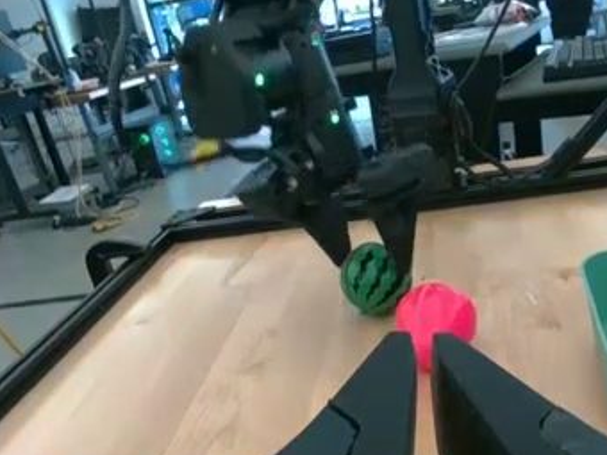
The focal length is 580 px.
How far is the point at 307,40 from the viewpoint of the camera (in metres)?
0.438

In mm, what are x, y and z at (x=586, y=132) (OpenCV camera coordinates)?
(349, -117, 683)

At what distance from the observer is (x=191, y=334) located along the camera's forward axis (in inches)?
21.91

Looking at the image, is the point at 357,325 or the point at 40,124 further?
the point at 40,124

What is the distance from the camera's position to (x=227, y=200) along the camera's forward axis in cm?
89.6

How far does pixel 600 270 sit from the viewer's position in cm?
39.7

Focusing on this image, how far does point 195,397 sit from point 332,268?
0.227m

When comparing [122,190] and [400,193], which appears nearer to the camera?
[400,193]

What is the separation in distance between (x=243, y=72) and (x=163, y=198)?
176.70 inches

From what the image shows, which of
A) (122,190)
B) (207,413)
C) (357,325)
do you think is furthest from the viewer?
(122,190)

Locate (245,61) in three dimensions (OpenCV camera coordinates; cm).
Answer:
(-3.7, -10.9, 39.7)

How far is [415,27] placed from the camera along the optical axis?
0.644 m

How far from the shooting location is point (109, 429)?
439 mm

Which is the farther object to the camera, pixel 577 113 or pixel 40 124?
pixel 40 124

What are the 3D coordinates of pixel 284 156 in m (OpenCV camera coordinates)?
(-0.013, -0.054, 0.448)

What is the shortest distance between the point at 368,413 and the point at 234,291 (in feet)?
1.846

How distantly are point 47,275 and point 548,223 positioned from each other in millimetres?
3540

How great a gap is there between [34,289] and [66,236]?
0.996 m

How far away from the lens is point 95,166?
4947 millimetres

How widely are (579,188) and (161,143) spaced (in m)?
4.695

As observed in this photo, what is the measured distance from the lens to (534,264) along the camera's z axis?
53.0 cm

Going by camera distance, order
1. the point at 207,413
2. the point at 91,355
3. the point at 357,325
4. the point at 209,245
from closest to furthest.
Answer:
1. the point at 207,413
2. the point at 357,325
3. the point at 91,355
4. the point at 209,245

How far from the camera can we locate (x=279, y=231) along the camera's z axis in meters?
0.786
